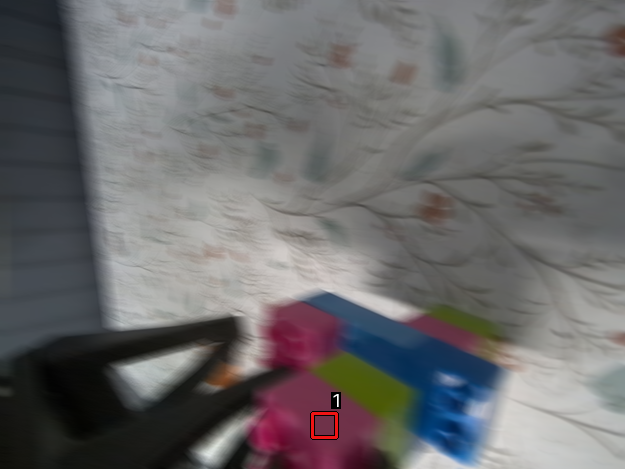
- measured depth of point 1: 8.9 cm.
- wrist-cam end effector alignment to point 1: Left 0.3 cm, up 1.6 cm.
